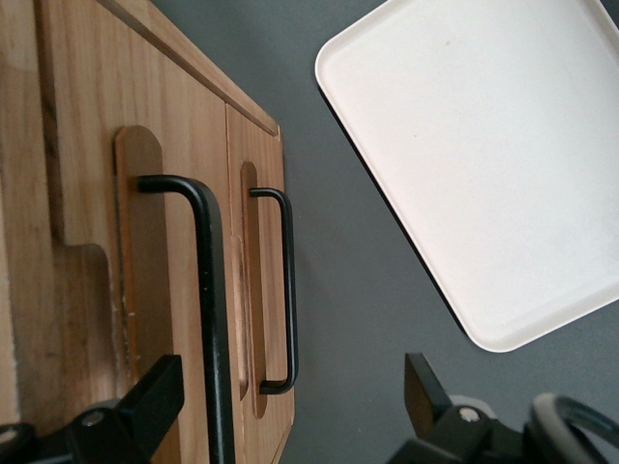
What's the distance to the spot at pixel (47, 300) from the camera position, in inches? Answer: 4.4in.
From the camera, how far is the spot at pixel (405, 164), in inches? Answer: 15.7in.
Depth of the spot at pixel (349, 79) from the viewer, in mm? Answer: 403mm.
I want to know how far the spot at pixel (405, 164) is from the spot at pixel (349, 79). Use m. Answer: 0.111m.
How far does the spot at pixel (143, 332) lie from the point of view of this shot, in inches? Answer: 6.0in.
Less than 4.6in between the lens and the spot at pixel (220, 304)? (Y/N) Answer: N.
